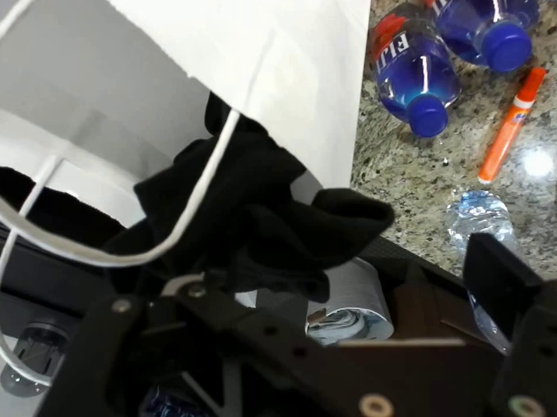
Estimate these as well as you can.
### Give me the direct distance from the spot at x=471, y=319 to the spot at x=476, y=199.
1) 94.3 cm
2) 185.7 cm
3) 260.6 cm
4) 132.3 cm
2

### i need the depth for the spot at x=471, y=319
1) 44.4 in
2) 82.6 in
2

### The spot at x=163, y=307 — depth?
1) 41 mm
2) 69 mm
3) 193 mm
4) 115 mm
4

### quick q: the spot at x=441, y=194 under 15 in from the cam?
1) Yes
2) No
2

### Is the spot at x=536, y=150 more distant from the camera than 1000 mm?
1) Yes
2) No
2

